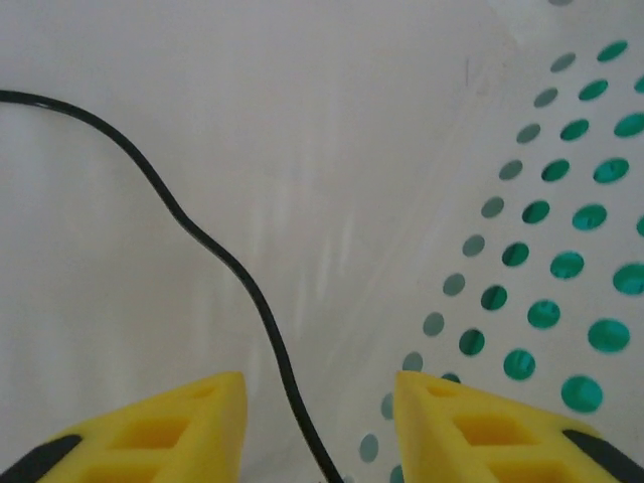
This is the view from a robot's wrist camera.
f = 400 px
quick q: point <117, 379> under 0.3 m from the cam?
Yes.

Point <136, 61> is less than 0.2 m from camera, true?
Yes.

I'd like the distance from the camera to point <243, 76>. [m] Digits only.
0.111

